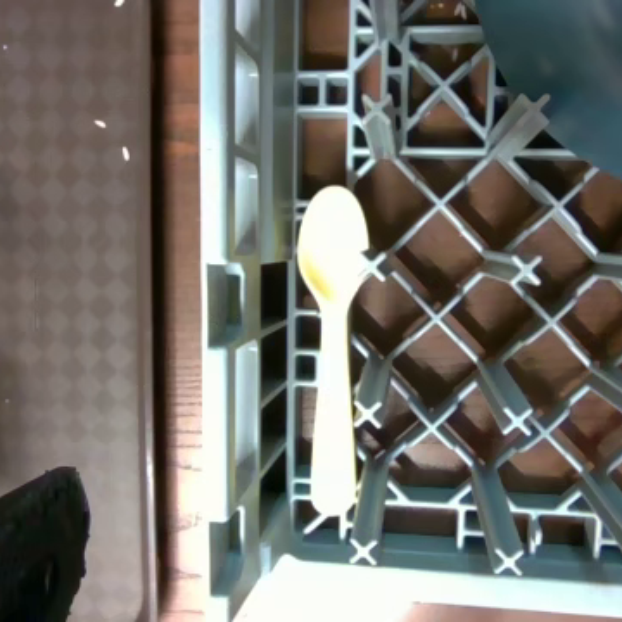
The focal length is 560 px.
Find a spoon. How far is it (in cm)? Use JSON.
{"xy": [332, 242], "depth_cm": 25.6}
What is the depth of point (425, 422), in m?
0.268
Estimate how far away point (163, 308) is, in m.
0.302
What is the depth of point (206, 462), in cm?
20.3
